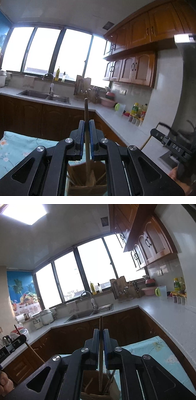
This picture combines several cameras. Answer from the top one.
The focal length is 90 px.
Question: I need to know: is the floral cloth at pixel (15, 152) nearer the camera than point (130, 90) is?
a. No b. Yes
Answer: b.

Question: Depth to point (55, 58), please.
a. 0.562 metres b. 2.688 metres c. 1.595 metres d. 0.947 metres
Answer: c.

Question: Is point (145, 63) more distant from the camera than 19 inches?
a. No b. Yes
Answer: b.

